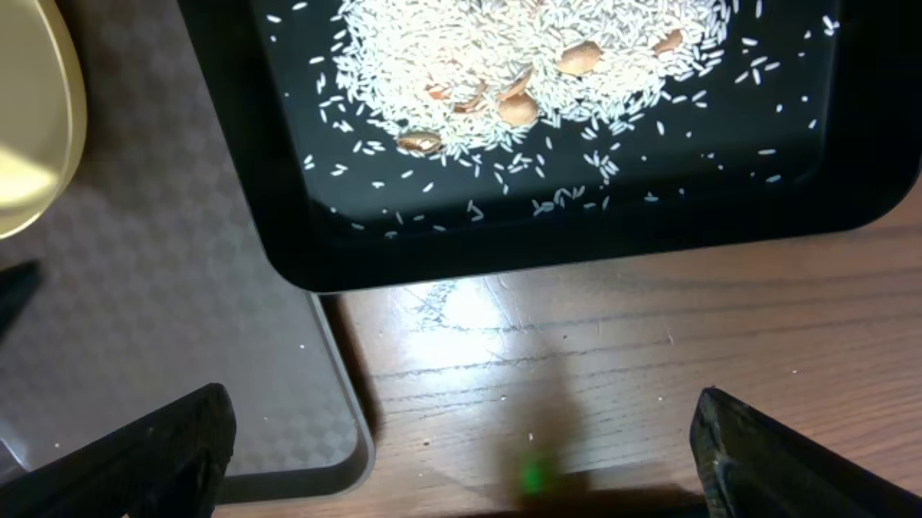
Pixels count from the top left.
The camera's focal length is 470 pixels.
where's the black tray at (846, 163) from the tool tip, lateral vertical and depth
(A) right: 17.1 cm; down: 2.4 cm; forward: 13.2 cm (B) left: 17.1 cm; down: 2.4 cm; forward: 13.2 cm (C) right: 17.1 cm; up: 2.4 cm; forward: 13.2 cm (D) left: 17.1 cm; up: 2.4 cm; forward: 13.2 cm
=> C
